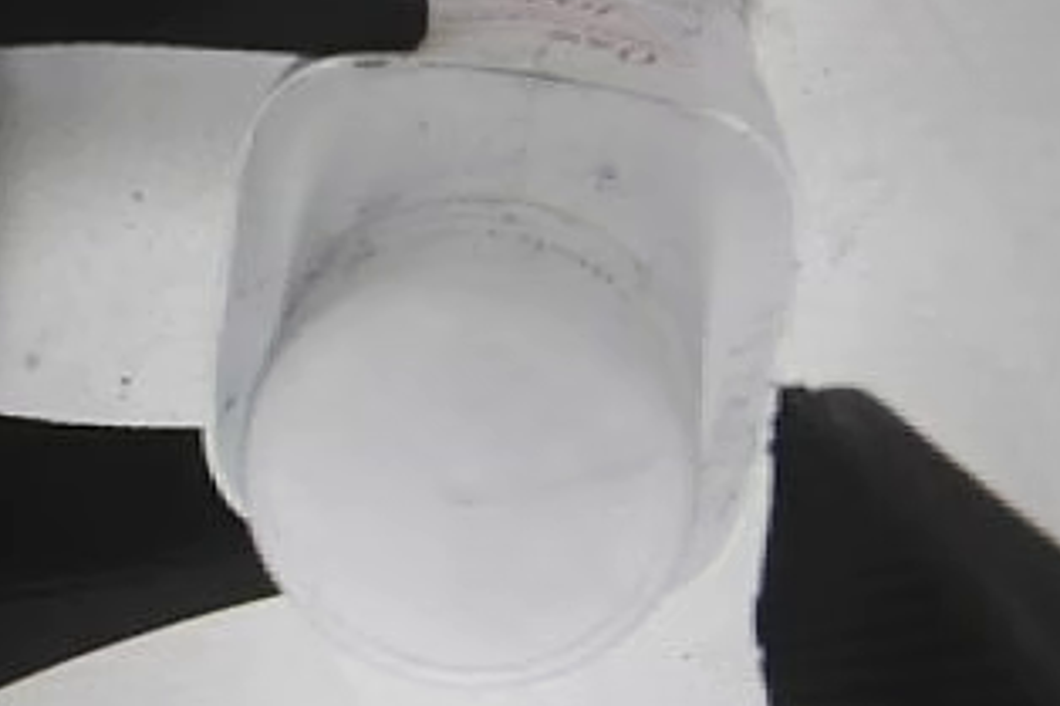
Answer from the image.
Let's figure out how wide the cap is. (Unit: cm) A rough figure will do. Don't use digits. -> Four centimetres
Let me know the depth of the cap. (Unit: cm) A rough figure will do. Don't use digits. -> Thirteen centimetres
